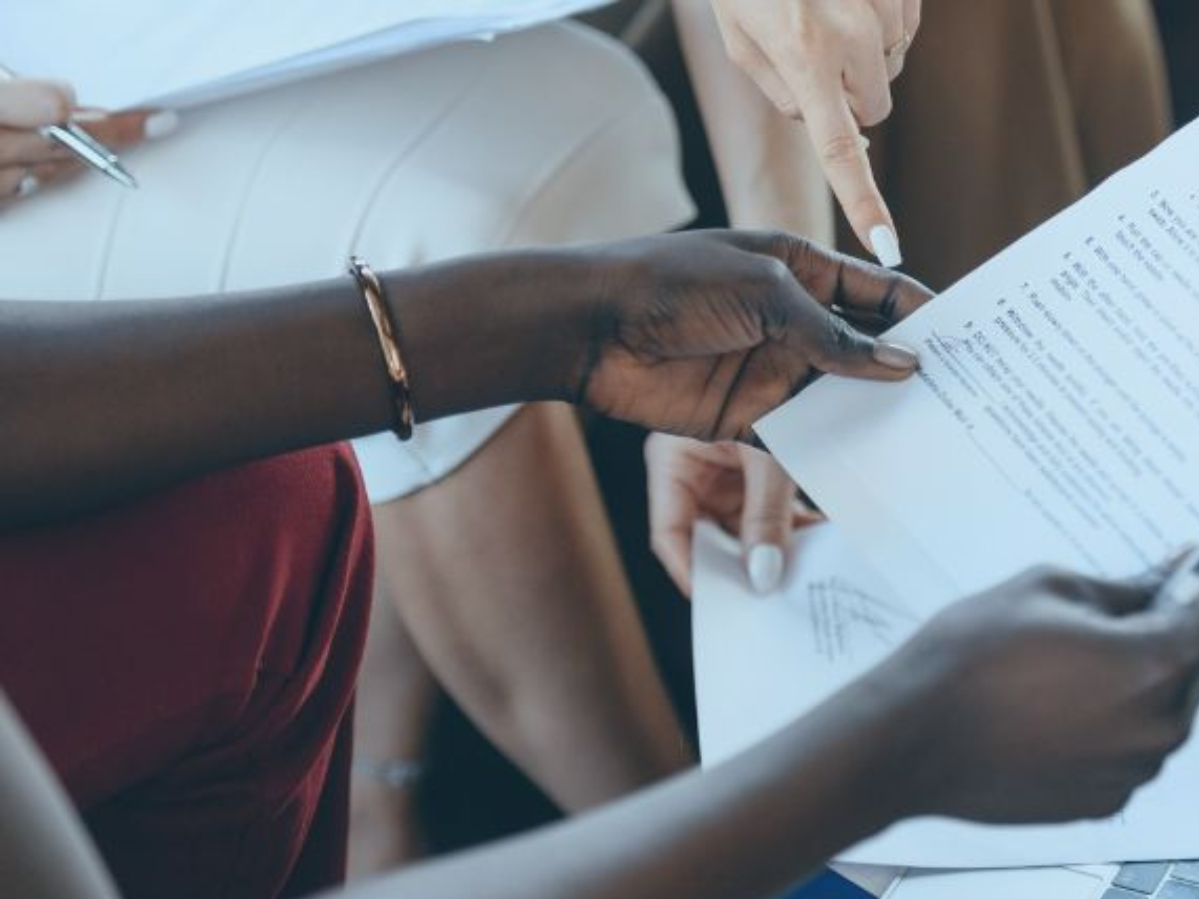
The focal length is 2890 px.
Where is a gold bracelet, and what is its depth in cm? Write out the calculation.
Pixel: (387, 345)
Edge pixels: (360, 257), (412, 435)
Size in the image = √((412 - 360)² + (435 - 257)²) = 185 px
Real size ≈ 6.8 cm
Depth = focal length × real size / size in the image = 2890 × 6.8 / 185 = 106.2 cm
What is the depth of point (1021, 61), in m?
1.417
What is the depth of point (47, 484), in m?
1.024
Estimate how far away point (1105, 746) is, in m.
0.892
